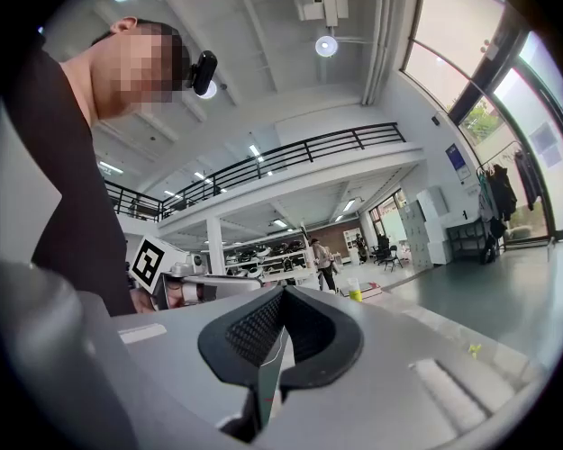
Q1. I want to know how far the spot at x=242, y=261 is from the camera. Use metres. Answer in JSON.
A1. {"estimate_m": 2.935}

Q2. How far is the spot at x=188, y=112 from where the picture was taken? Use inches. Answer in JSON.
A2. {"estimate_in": 134.9}

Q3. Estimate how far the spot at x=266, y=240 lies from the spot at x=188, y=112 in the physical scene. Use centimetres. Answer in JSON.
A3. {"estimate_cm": 530.1}

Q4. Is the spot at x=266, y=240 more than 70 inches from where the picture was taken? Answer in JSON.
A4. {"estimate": true}

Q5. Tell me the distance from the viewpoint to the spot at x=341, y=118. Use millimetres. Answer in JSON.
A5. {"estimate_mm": 2999}

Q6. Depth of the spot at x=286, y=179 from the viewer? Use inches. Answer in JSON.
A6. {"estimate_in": 106.9}

